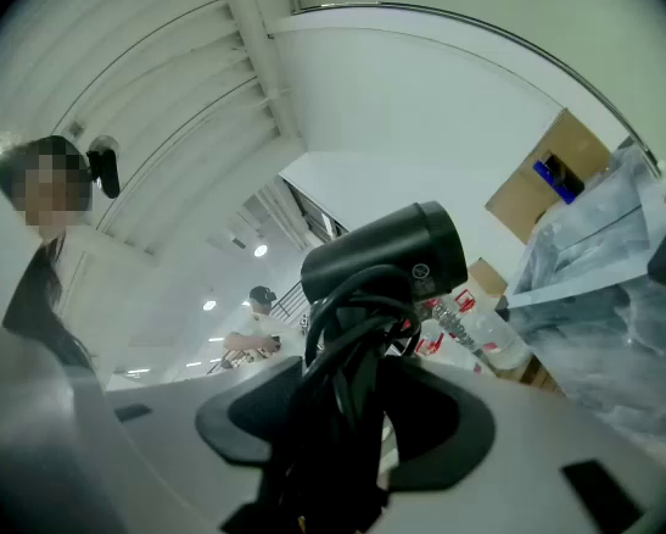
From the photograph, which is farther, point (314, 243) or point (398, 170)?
point (314, 243)

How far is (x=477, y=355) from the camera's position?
0.889m

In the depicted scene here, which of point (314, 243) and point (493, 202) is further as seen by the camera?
point (314, 243)

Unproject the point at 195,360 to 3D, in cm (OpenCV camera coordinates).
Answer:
(-482.9, 324.1, 523.4)

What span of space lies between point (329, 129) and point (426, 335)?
1.663m

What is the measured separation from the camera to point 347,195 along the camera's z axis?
6.179 feet

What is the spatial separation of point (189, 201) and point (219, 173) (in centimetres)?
38.1

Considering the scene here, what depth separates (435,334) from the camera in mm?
1047

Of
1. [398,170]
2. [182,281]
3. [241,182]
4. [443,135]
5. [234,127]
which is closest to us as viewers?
[443,135]

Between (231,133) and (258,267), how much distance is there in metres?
4.895

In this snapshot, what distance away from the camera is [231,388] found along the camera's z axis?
2.52 inches

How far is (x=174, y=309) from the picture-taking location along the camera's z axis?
4401 mm

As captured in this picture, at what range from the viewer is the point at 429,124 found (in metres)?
0.674

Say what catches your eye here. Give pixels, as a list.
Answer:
- dryer [391,250]

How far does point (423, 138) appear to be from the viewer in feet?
2.487

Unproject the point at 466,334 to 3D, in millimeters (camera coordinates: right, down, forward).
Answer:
(799, 410, 914)

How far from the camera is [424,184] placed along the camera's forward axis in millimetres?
991

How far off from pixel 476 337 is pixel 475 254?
1.754 feet
